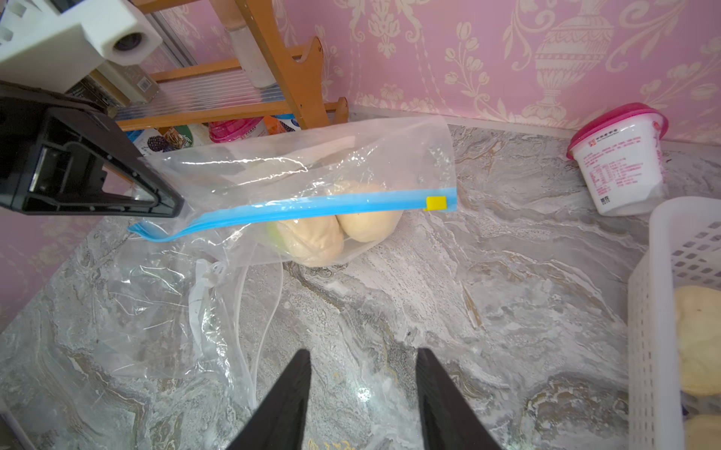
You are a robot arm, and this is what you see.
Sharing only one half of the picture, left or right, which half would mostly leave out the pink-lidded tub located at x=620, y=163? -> left
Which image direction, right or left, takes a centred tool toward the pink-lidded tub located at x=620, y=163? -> right
